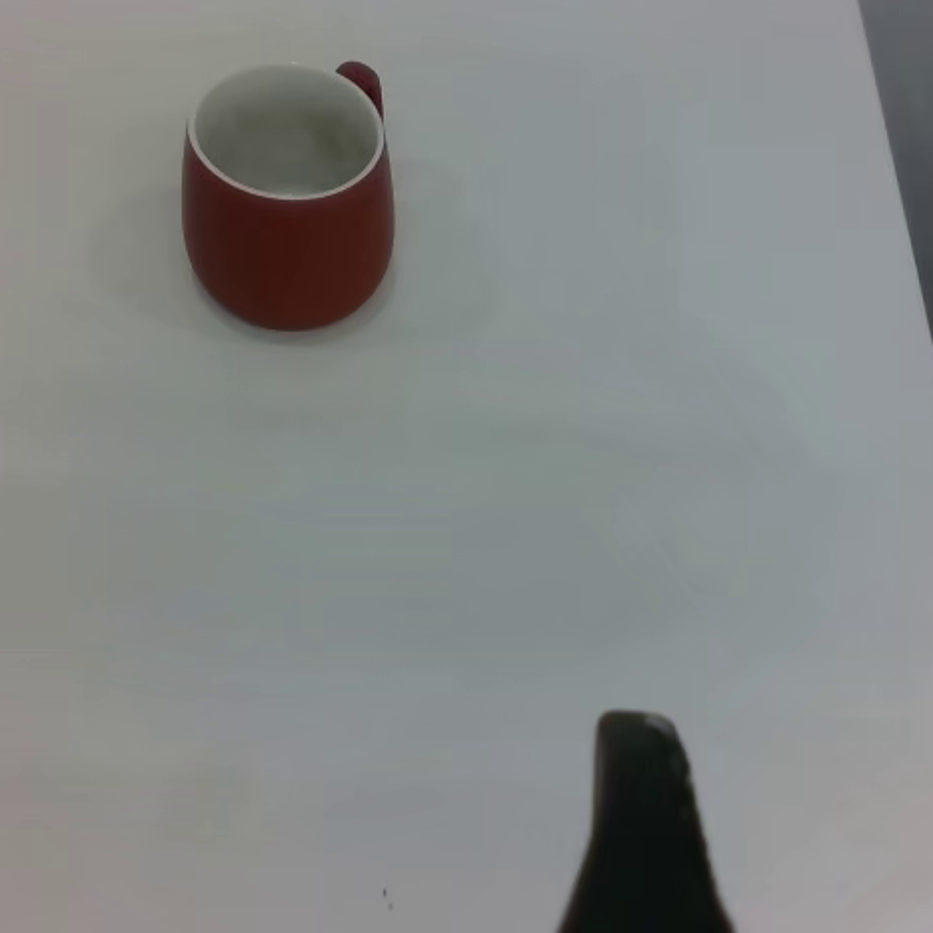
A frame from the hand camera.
(1) Judging by the image, how wide do you think the red cup is?
[a] 0.091 m
[b] 0.252 m
[c] 0.054 m
[d] 0.151 m
Solution: a
(2) Range to the red cup?
[a] 0.864 m
[b] 0.490 m
Solution: b
